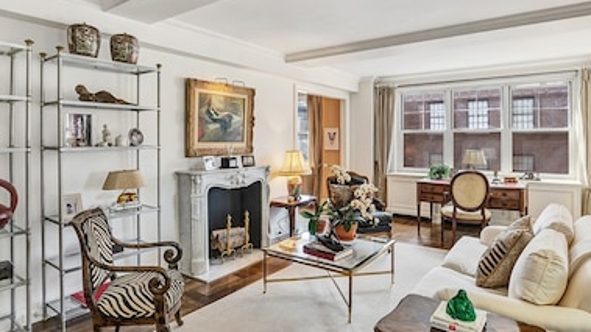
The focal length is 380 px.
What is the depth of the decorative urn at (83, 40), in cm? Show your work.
Edge pixels: (83, 23), (83, 56)
Real size ≈ 25.2 cm
Size in pixels = 56 - 23 = 33 px
Distance from the camera = focal length · real size / size in pixels = 380 · 25.2 / 33 = 290.2 cm
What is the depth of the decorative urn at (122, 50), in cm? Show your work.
Edge pixels: (124, 33), (124, 63)
Real size ≈ 25.0 cm
Size in pixels = 63 - 33 = 30 px
Distance from the camera = focal length · real size / size in pixels = 380 · 25.0 / 30 = 316.7 cm
